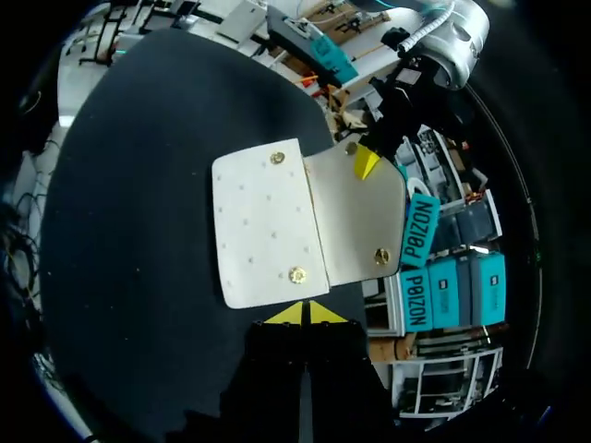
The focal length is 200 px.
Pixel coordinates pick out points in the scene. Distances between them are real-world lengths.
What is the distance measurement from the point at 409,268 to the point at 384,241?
0.840 meters

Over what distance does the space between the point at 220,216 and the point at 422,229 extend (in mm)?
890

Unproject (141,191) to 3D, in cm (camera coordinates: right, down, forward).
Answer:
(-21.1, -4.9, 18.3)

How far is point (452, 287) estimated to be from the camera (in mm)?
727

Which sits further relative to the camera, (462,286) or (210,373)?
(462,286)

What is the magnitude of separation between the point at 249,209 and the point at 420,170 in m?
2.710

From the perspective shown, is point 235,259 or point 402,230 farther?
point 235,259

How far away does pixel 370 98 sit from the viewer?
2.774 metres

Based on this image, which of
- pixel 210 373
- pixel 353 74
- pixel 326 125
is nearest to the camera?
pixel 210 373

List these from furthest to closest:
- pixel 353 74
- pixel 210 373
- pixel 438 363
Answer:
pixel 438 363, pixel 353 74, pixel 210 373

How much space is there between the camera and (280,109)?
1.515ft

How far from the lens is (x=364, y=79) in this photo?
100.76 inches

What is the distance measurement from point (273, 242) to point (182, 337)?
0.171 metres

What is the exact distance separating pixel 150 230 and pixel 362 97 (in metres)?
3.779

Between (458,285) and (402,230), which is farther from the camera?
(458,285)

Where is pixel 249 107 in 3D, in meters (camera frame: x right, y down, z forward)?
(-0.128, -0.280, 0.373)

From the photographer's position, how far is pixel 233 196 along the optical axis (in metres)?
0.234

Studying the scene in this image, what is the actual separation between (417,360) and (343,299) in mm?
2433

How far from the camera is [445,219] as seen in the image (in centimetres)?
103.4

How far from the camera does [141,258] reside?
170 millimetres

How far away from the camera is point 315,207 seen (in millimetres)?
255

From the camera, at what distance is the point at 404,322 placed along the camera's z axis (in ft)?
2.787

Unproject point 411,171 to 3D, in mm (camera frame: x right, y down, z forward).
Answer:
(1448, -802, 2328)
